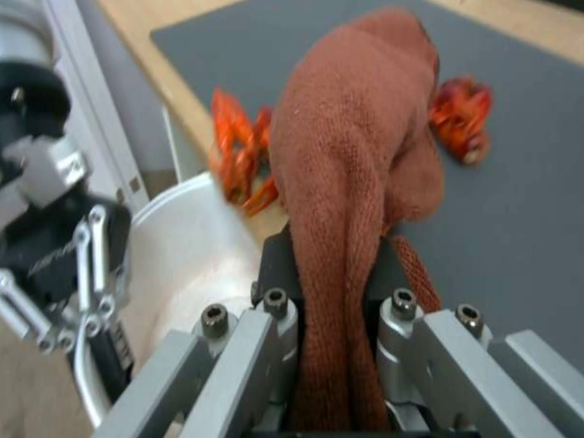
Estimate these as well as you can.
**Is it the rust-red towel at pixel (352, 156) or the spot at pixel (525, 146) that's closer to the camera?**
The rust-red towel at pixel (352, 156).

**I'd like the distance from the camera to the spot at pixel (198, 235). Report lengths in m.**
0.317m.

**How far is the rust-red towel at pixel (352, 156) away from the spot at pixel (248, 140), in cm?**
17.4cm.

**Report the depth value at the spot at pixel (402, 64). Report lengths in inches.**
5.7in.

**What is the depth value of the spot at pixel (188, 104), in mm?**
347mm.

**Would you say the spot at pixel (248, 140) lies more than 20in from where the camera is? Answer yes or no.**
No.

